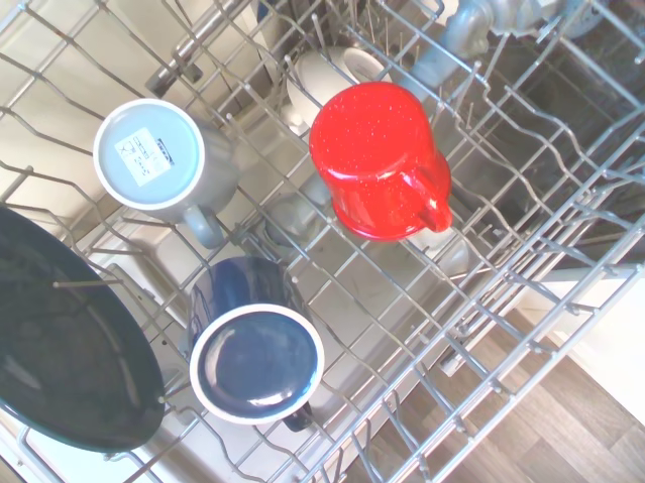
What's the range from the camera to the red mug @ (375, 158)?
0.378 m
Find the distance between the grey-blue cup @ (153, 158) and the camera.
0.414 m
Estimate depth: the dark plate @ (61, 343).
0.406 m
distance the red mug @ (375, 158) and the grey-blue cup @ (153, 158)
0.152 m
